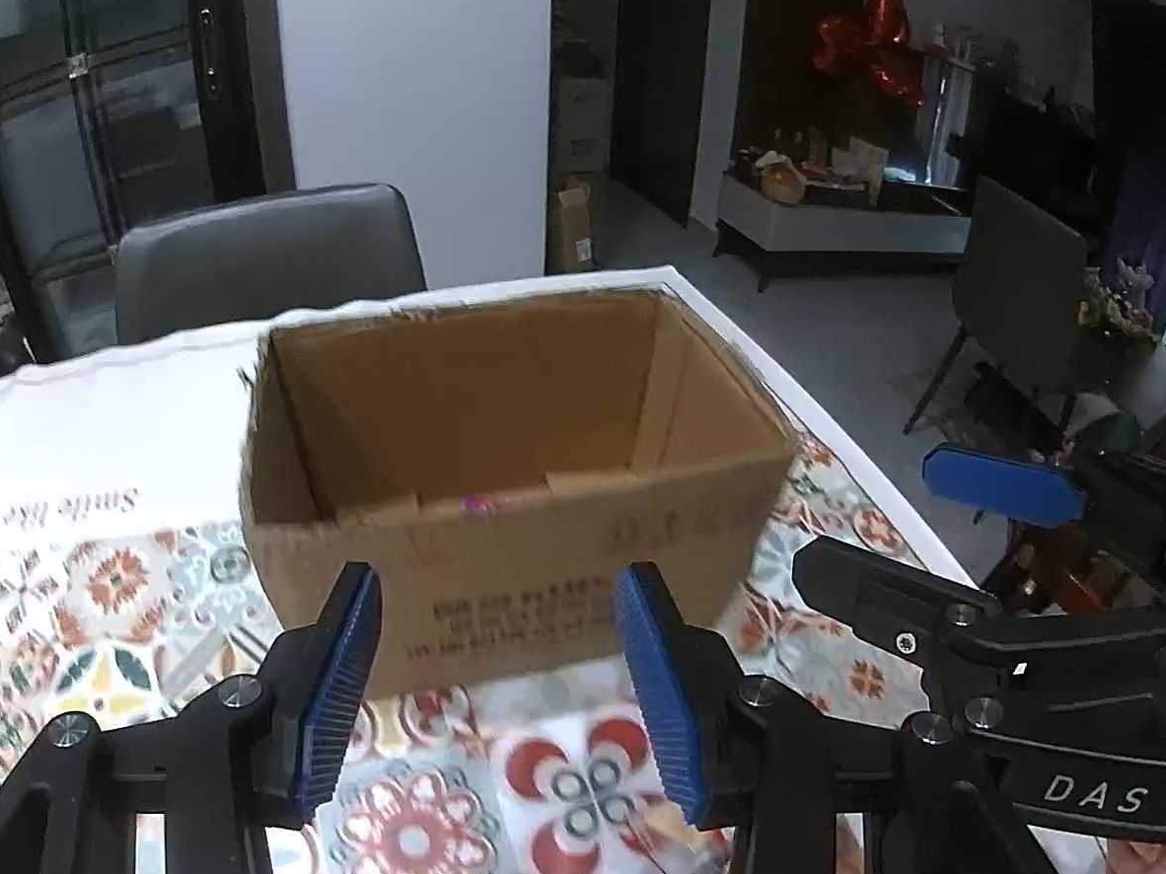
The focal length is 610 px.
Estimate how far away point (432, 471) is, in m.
0.392
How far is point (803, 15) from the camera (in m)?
1.846
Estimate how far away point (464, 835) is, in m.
0.247
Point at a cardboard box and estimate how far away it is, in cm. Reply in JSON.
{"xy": [508, 453], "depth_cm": 39.7}
